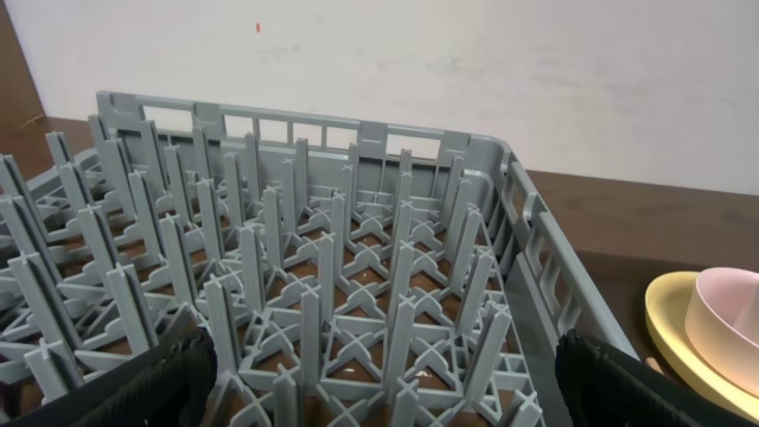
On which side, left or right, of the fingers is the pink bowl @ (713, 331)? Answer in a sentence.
Horizontally, the pink bowl @ (713, 331) is offset from the gripper to the right.
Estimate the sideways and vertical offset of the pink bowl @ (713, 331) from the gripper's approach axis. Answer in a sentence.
The in-plane displacement from the gripper axis to the pink bowl @ (713, 331) amounts to 260 mm to the right and 143 mm down.
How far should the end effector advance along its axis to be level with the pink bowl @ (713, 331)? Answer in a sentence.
The approach-axis offset between the TCP and the pink bowl @ (713, 331) is 159 mm.
